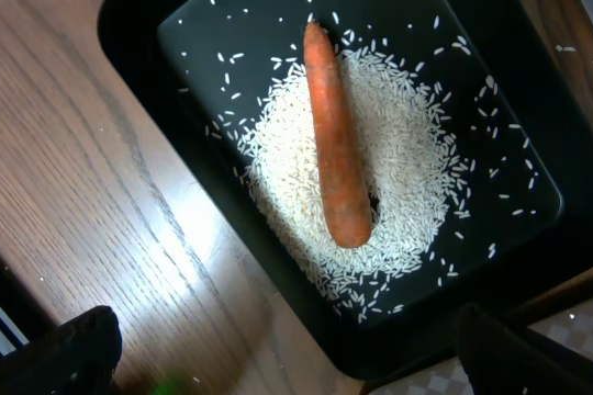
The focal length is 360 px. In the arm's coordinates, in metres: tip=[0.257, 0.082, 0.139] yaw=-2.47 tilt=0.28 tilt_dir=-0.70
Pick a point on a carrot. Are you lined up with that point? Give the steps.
Carrot: at (343, 185)
Spot straight below the gripper: (294, 208)
Error right in the picture ≈ 0.028 m
Error up in the picture ≈ 0.020 m
Picture right, in the arm's axes = (cos(yaw), sin(yaw)) = (cos(-2.47), sin(-2.47)) = (-0.783, -0.622)
Picture up, in the arm's axes = (-sin(yaw), cos(yaw)) = (0.622, -0.783)
Move = error right × picture right + error up × picture up = 0.028 × (-0.783, -0.622) + 0.020 × (0.622, -0.783) = (-0.009, -0.033) m
Target = tip + move = (0.257, 0.082) + (-0.009, -0.033) = (0.248, 0.049) m
Distance to move = √((-0.009)² + (-0.033)²) = 0.034 m
Lined up (within 0.02 m)? 0.034 ≥ 0.02, so no
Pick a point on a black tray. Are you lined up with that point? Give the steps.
Black tray: at (580, 202)
Spot straight below the gripper: (294, 208)
Error right in the picture ≈ 0.173 m
Error up in the picture ≈ 0.011 m
Picture right, in the arm's axes = (cos(yaw), sin(yaw)) = (cos(-2.47), sin(-2.47)) = (-0.783, -0.622)
Picture up, in the arm's axes = (-sin(yaw), cos(yaw)) = (0.622, -0.783)
Move = error right × picture right + error up × picture up = 0.173 × (-0.783, -0.622) + 0.011 × (0.622, -0.783) = (-0.129, -0.116) m
Target = tip + move = (0.257, 0.082) + (-0.129, -0.116) = (0.128, -0.034) m
Distance to move = √((-0.129)² + (-0.116)²) = 0.173 m
Lined up (within 0.02 m)? 0.173 ≥ 0.02, so no
